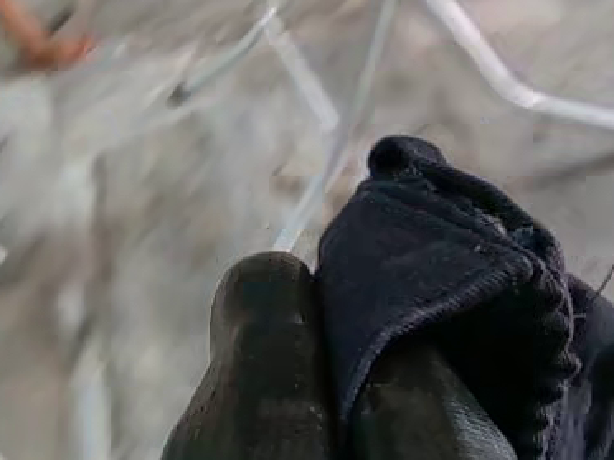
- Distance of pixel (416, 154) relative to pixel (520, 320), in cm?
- around 3.4 cm
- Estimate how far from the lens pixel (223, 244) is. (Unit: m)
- around 1.025 m
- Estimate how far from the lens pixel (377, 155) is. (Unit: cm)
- around 10.5 cm
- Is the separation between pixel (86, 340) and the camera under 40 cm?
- no
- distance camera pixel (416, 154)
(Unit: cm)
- around 10.1 cm
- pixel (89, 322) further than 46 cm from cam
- yes
